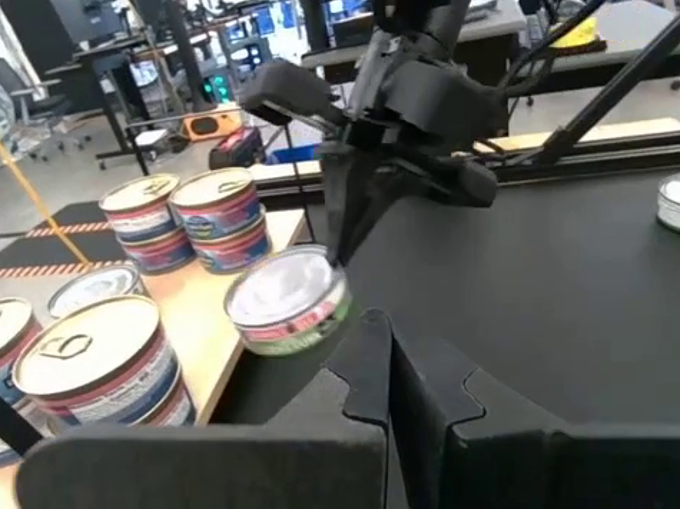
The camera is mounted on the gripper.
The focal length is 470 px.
How far ahead of the fingertips, along the gripper's axis, is the tin near [133, 202]?

14.7 in.

gripper to the tin near [133, 202]: go left or go right?

Left.

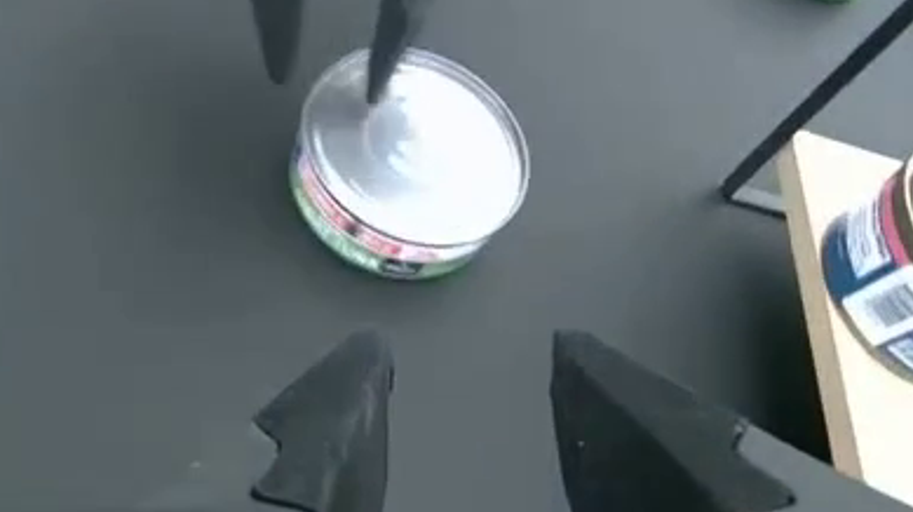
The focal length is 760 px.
How far ahead of the fingertips, along the gripper's axis, is the tin near [409, 163]?

6.4 in.

